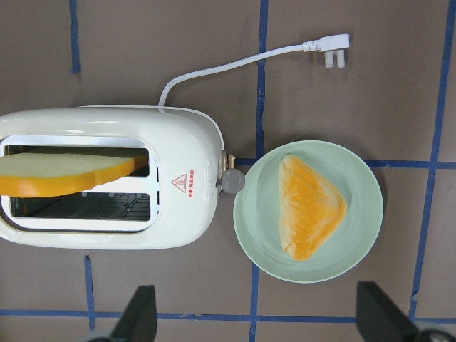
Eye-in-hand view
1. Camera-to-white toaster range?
29.9 centimeters
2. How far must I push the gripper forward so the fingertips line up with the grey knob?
15.9 centimeters
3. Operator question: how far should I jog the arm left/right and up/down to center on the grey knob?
left: 0.9 centimeters, up: 3.3 centimeters
